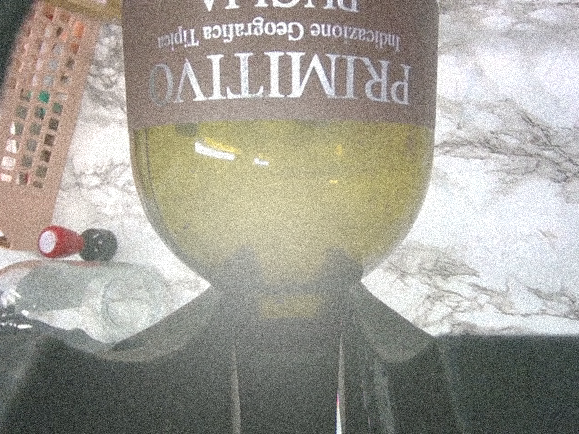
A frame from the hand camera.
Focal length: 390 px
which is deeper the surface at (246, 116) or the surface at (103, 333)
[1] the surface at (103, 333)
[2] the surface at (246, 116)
1

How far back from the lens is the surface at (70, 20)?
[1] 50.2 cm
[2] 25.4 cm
1

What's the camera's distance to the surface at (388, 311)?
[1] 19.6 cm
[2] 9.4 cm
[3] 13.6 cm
2

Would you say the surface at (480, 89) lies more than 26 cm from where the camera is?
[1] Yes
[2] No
1

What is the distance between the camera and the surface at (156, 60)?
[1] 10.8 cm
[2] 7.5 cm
2

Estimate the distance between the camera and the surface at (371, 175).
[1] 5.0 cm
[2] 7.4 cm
2

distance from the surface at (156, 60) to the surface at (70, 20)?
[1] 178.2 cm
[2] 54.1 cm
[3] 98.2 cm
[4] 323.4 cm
2

